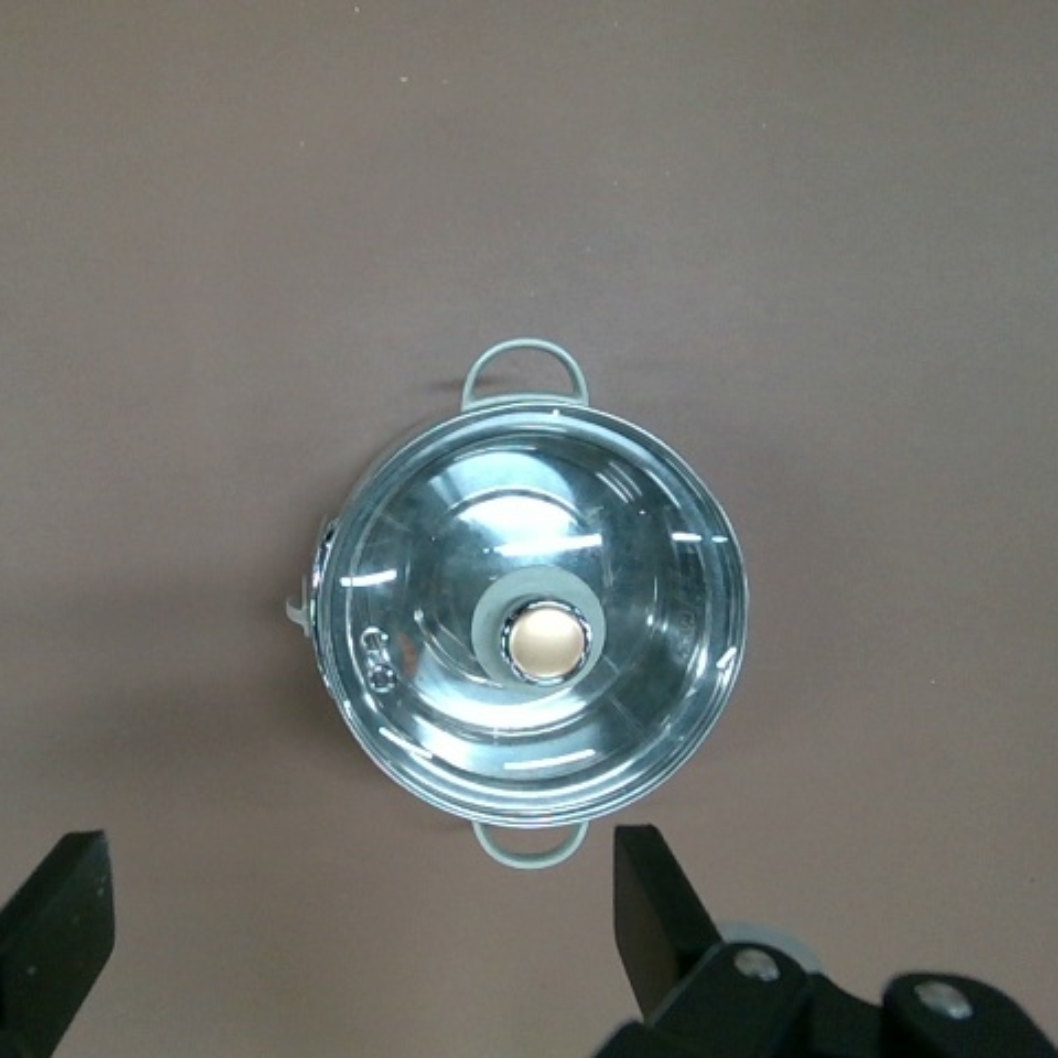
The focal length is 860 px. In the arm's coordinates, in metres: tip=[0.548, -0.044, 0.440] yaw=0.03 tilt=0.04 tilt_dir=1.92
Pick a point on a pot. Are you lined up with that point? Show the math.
Pot: at (519, 611)
Where the gripper would land: (404, 573)
Error right in the image ≈ 0.060 m
Error up in the image ≈ -0.003 m
Image right, in the arm's axes = (cos(yaw), sin(yaw)) = (cos(0.03), sin(0.03)) = (1.000, 0.030)
Image up, in the arm's axes = (-sin(yaw), cos(yaw)) = (-0.030, 1.000)
Move = error right * image right + error up * image up = 0.060 * (1.000, 0.030) + (-0.003) * (-0.030, 1.000) = (0.060, -0.001) m
Target = tip + move = (0.548, -0.044) + (0.060, -0.001) = (0.608, -0.045) m
Distance to move = sqrt(0.060^2 + (-0.001)^2) = 0.060 m
Lined up (within 0.02 m)? 0.060 >= 0.02, so no
